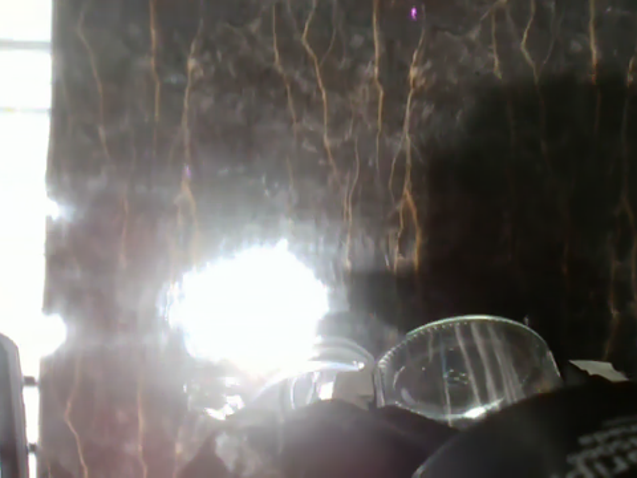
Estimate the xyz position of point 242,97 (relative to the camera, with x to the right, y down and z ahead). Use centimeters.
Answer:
(-5.0, -9.4, 40.5)

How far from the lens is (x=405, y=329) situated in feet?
1.311

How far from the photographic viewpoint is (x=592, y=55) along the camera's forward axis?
0.397m

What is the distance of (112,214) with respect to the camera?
407mm

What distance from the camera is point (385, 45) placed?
40.2 cm

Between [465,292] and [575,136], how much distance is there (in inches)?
5.11

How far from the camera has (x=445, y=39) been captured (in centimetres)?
40.1

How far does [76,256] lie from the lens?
40.8 cm

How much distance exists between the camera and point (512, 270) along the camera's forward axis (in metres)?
0.398

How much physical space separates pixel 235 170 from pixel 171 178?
0.138 feet

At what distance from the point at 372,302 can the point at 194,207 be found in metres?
0.134

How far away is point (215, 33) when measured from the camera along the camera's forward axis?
40.7 cm

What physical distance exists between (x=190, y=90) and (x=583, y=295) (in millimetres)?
297

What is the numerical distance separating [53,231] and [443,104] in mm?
271

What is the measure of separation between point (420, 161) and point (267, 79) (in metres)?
0.116

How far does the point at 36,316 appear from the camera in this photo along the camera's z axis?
408mm

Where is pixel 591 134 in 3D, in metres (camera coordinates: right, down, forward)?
(0.184, -0.071, 0.396)

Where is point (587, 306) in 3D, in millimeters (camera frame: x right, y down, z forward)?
(182, 45, 396)
